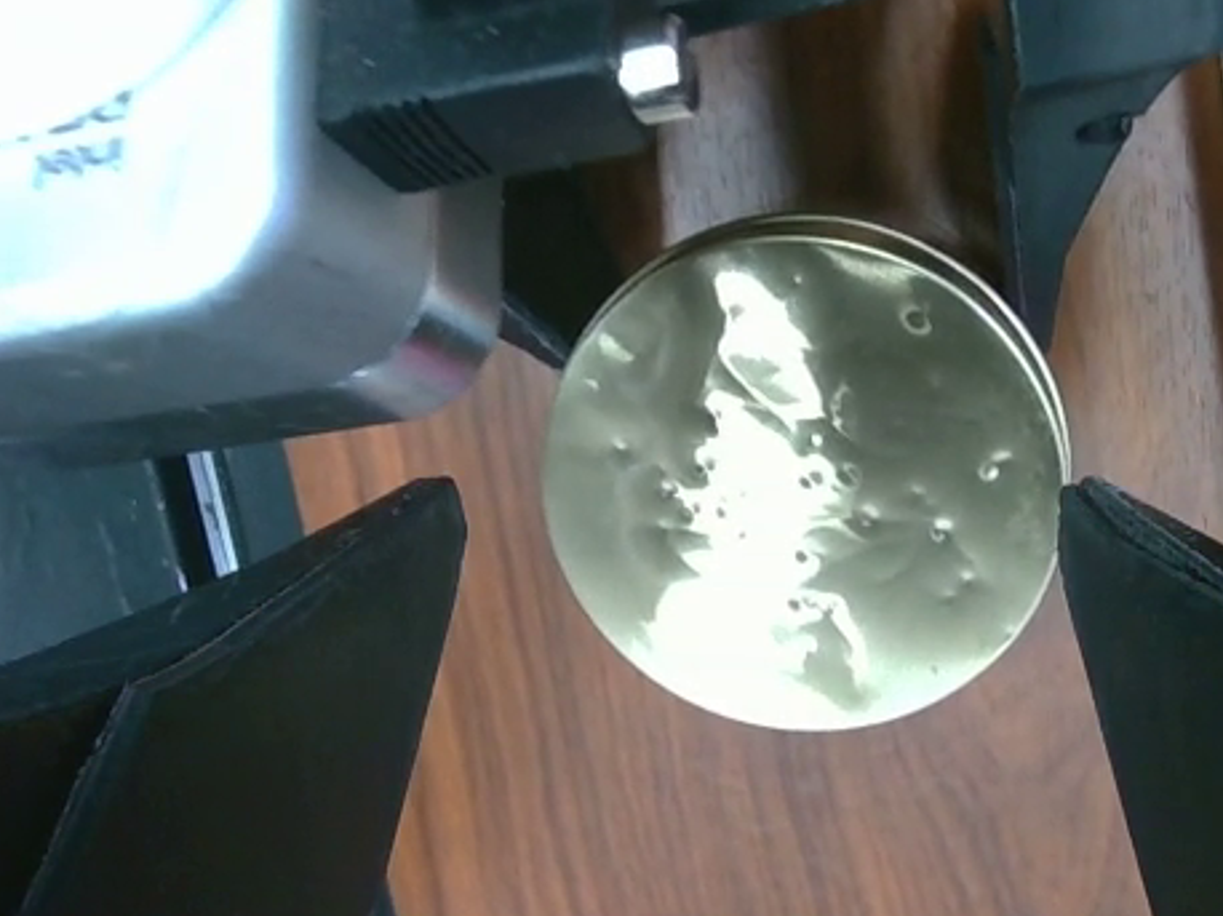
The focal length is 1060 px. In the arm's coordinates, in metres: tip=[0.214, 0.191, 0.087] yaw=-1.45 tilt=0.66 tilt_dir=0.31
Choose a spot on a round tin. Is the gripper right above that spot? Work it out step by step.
Round tin: pixel (805, 476)
Going straight down, the gripper lands at: (767, 472)
Gap right in the image ≈ 0.006 m
Gap up in the image ≈ 0.000 m
Image right, in the arm's axes = (cos(yaw), sin(yaw)) = (cos(-1.45), sin(-1.45)) = (0.121, -0.993)
Image up, in the arm's axes = (-sin(yaw), cos(yaw)) = (0.993, 0.121)
Move = gap right * image right + gap up * image up = 0.006 * (0.121, -0.993) + 0.000 * (0.993, 0.121) = (0.001, -0.006) m
Goal = tip + move = (0.214, 0.191) + (0.001, -0.006) = (0.215, 0.185) m
Length of the move = sqrt(0.001^2 + (-0.006)^2) = 0.006 m
Lined up (within 0.02 m)? 0.006 < 0.02, so yes
